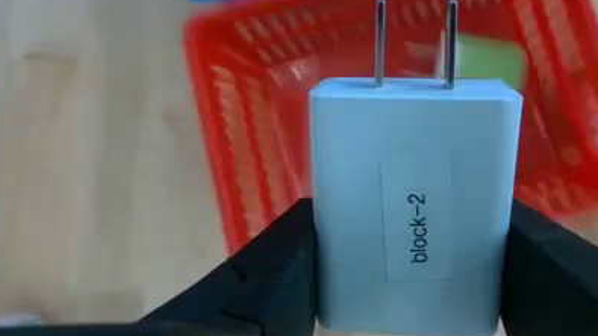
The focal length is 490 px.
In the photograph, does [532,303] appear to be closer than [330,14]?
Yes

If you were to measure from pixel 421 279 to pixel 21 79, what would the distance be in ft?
0.91

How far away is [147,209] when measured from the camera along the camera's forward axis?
271 mm

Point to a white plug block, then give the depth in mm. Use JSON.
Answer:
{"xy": [412, 208], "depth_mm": 86}

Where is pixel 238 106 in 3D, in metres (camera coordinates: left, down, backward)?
(0.026, -0.027, -0.223)

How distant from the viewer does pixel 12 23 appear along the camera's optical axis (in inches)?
11.76

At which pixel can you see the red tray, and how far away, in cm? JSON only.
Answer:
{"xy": [280, 35], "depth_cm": 22.5}

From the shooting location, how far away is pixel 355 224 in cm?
8.9

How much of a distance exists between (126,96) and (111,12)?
48 mm

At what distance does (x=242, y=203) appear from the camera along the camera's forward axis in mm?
205

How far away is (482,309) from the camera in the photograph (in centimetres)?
9.0

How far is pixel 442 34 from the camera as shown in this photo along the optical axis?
23.0 cm

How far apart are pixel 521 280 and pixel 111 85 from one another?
0.824 feet

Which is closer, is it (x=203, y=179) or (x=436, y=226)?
(x=436, y=226)

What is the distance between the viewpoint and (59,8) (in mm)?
292

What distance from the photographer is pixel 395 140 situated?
0.08 m

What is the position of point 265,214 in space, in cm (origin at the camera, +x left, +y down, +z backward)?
(1.4, 2.0, -22.0)

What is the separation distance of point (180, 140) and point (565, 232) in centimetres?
21.7

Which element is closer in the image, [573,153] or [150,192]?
[573,153]
